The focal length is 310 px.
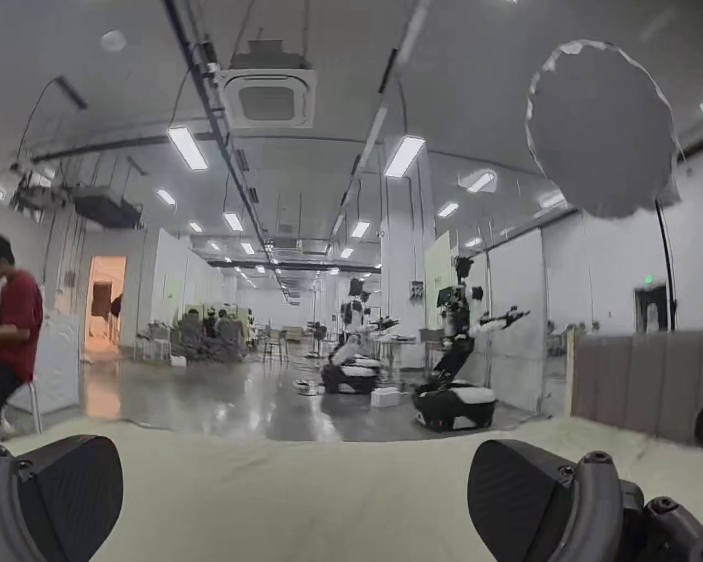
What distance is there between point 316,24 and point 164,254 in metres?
5.93

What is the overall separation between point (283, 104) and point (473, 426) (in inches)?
147.66

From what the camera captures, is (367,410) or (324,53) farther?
(324,53)

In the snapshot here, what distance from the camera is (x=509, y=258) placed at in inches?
125.16

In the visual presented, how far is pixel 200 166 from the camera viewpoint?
4499mm

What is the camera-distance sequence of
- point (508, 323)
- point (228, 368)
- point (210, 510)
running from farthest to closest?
point (228, 368) → point (508, 323) → point (210, 510)

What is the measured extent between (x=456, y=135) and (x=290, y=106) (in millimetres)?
4698

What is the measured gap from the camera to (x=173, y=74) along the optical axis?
4.04 meters

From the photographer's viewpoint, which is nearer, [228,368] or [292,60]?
[292,60]

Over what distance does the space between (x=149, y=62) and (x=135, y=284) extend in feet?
15.92

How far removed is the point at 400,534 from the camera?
1.438 ft

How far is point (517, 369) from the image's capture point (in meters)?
2.92

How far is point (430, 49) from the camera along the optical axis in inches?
159.80

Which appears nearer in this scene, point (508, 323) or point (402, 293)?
point (508, 323)

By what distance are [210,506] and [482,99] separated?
265.32 inches

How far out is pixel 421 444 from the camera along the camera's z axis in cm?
95.2

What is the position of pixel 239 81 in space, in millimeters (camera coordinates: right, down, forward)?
(-1065, -2080, 2633)

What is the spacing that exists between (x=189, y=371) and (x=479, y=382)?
4807 millimetres

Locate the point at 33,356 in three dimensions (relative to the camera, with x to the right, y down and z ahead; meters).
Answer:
(-1.698, 0.409, 1.024)

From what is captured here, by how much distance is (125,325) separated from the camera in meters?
5.78

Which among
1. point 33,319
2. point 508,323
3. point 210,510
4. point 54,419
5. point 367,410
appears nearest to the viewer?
point 210,510

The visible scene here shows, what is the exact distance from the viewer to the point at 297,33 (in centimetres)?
379.9

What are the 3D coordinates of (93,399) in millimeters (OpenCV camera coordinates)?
(-2733, 1295, 2380)
